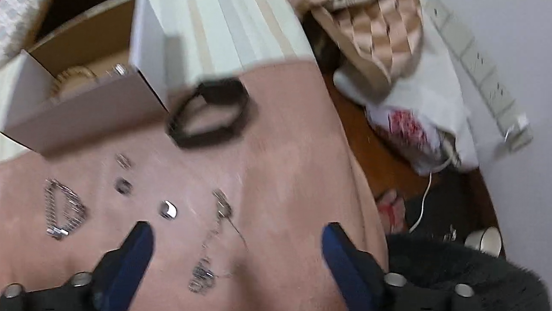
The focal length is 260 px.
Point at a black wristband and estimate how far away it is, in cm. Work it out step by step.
Location: (228, 91)
Edge pixels: (168, 119), (248, 107)
Span in pixels = sqrt((248 - 168)^2 + (119 - 107)^2) = 81 px
Physical span: about 6.9 cm
Distance from the camera = focal length * physical span / span in pixels = 260 * 6.9 / 81 = 22.1 cm
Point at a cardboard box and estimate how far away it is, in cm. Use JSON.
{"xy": [126, 35], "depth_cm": 26.8}
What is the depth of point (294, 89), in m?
0.232
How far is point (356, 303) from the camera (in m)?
0.070
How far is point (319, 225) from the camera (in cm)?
18.8
